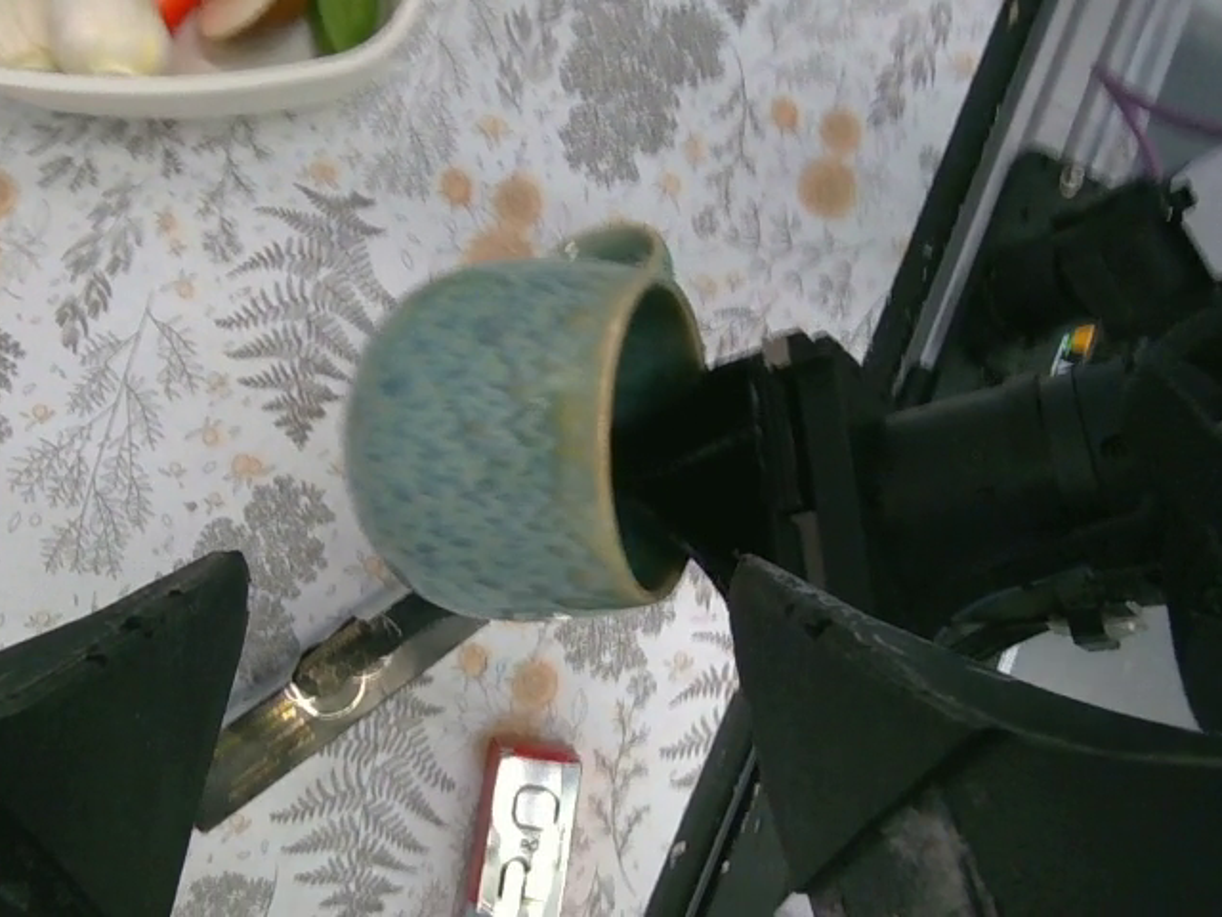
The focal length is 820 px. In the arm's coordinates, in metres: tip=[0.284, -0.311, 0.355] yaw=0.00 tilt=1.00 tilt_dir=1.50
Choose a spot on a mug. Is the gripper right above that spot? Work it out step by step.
Mug: pixel (501, 459)
Going straight down, the gripper lands at: (456, 568)
Gap right in the picture ≈ 0.010 m
Gap up in the picture ≈ 0.026 m
Picture right, in the arm's axes = (cos(yaw), sin(yaw)) = (cos(0.00), sin(0.00)) = (1.000, 0.000)
Picture up, in the arm's axes = (-sin(yaw), cos(yaw)) = (0.000, 1.000)
Move = gap right × picture right + gap up × picture up = 0.010 × (1.000, 0.000) + 0.026 × (0.000, 1.000) = (0.010, 0.026) m
Target = tip + move = (0.284, -0.311) + (0.010, 0.026) = (0.294, -0.285) m
Distance to move = √(0.010² + 0.026²) = 0.028 m
Lined up (within 0.02 m)? 0.028 ≥ 0.02, so no
